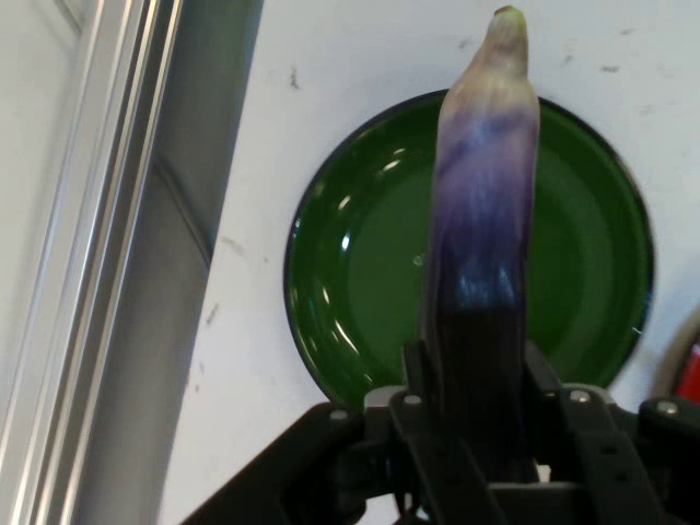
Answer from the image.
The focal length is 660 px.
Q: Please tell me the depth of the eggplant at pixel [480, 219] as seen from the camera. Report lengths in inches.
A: 6.1 in
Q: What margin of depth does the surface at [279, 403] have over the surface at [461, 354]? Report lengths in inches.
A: 12.1 in
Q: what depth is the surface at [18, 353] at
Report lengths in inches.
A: 22.4 in
